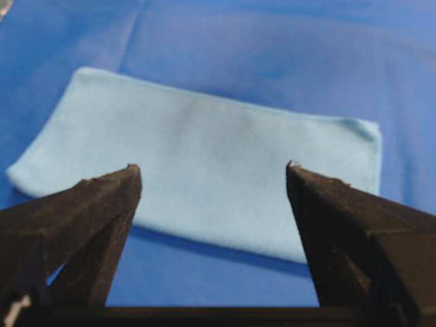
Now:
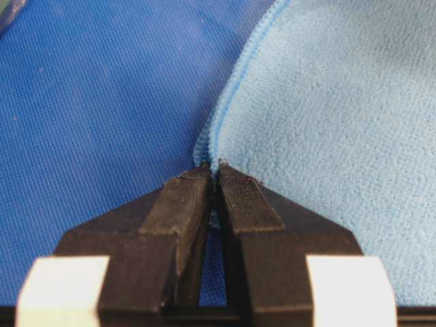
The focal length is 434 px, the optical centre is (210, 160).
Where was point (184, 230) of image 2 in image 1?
on the gripper
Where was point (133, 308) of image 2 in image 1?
on the gripper
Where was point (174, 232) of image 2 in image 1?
on the gripper
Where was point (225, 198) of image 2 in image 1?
on the gripper
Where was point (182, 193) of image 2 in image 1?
on the gripper
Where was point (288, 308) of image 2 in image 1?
on the gripper
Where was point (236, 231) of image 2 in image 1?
on the gripper
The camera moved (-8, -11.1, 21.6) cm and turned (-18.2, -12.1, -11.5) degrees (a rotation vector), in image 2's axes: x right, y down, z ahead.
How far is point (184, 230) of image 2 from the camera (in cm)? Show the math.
Same point in image 1: it moves with the camera, so can't triangulate
Depth by eye ≈ 9.2 cm
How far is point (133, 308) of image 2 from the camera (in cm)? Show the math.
Same point in image 1: it moves with the camera, so can't triangulate
Depth by eye ≈ 6.8 cm
